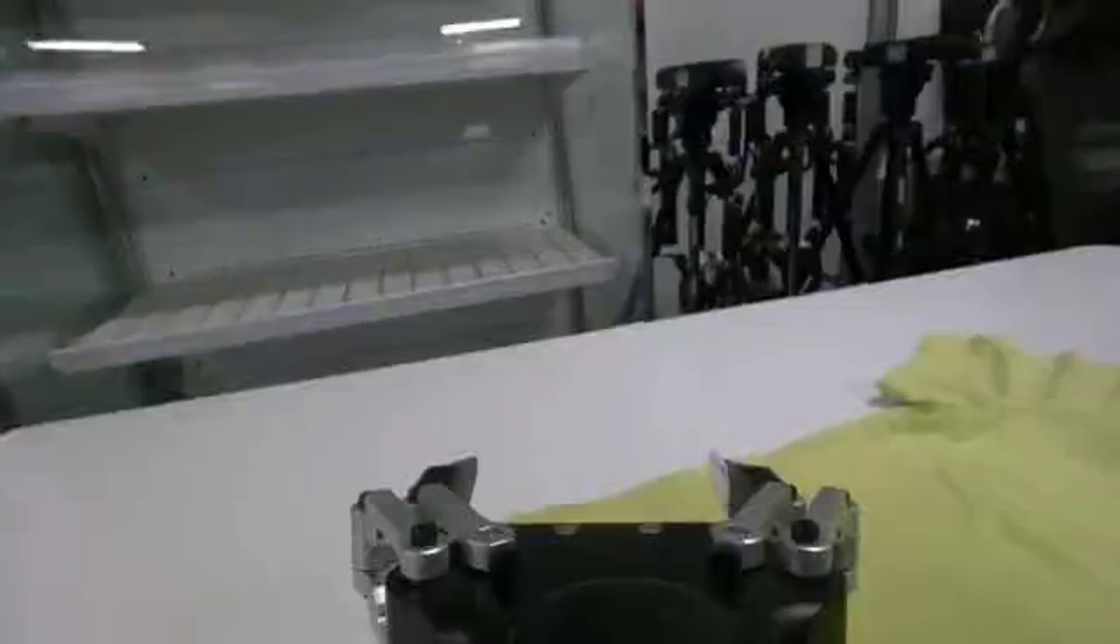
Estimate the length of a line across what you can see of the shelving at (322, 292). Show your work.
Physical span ≈ 86.9 cm
Edges: (89, 333), (589, 246)
Apparent span = sqrt((589 - 89)^2 + (333 - 246)^2) = 508 px
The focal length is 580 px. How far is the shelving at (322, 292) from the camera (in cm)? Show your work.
Depth = focal length * physical span / apparent span = 580 * 86.9 / 508 = 99.2 cm
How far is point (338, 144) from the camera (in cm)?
118.9
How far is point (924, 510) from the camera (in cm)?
29.6
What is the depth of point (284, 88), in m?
0.812
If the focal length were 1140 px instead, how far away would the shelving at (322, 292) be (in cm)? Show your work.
Depth = focal length * physical span / apparent span = 1140 * 86.9 / 508 = 195.0 cm
